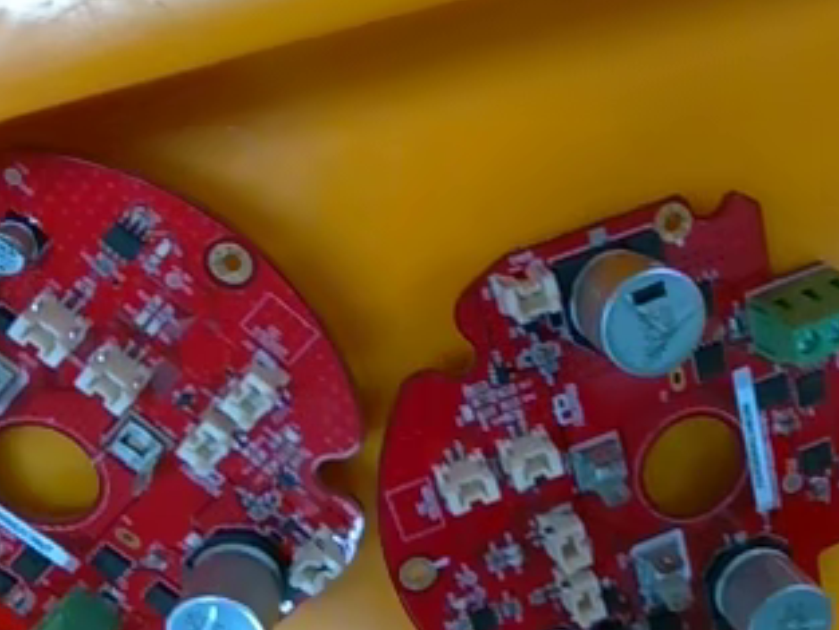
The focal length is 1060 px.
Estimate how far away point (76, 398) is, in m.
0.162
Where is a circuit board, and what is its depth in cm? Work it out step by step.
Location: (521, 513)
Edges: (418, 626), (758, 352)
Size in the image = sqrt((758 - 418)^2 + (626 - 352)^2) = 437 px
True size ≈ 7.3 cm
Depth = focal length * true size / size in the image = 1060 * 7.3 / 437 = 17.7 cm
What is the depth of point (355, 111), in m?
0.158
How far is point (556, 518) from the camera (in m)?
0.174
